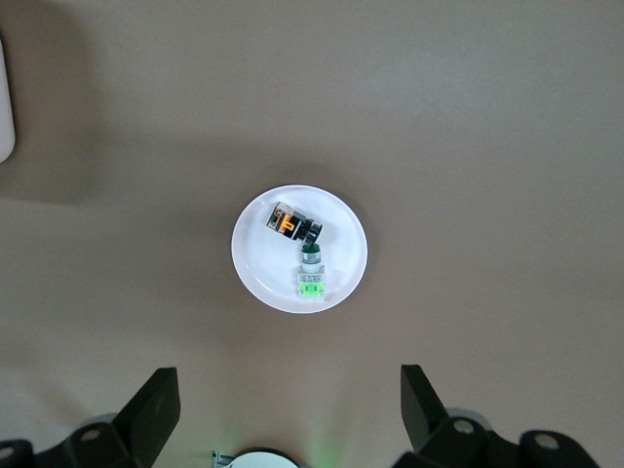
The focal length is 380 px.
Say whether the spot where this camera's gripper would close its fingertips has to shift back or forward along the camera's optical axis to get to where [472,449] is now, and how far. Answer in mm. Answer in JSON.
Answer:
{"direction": "back", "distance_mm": 69}

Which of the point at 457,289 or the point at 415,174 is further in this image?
the point at 457,289

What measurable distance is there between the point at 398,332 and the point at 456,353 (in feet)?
0.307

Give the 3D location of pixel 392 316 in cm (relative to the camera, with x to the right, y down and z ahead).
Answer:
(11.3, 11.7, 54.7)

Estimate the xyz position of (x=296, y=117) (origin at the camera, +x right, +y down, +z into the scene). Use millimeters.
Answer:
(-22, -148, 472)

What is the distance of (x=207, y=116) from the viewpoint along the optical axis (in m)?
0.480

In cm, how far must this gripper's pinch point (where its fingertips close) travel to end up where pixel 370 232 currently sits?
36.4

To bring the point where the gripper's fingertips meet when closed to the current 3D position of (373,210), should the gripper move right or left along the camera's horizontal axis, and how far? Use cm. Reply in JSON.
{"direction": "right", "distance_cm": 9.0}

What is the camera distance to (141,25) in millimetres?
452

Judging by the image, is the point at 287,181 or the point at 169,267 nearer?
the point at 287,181

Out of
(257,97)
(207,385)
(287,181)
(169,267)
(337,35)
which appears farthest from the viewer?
(207,385)

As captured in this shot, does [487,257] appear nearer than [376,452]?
Yes

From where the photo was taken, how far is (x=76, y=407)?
0.654 metres

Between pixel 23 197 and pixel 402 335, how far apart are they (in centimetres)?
58.3

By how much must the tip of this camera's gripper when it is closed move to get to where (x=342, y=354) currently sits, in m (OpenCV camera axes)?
(0.054, 0.121, 0.411)

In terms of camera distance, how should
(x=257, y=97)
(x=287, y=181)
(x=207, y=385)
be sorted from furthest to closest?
(x=207, y=385) → (x=287, y=181) → (x=257, y=97)

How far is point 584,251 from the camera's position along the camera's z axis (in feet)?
1.622

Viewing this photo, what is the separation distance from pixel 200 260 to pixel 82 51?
305 mm

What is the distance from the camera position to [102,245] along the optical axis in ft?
1.802

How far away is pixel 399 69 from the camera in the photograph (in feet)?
1.461

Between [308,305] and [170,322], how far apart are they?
0.221 metres

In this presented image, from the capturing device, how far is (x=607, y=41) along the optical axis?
419 mm

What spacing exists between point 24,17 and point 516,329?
0.764 metres

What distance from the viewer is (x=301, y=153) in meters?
0.486

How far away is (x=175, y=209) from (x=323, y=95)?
25.2cm

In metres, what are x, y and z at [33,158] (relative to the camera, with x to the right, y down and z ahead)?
(-0.388, -0.106, 0.516)

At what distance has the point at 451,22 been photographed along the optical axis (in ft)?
1.397
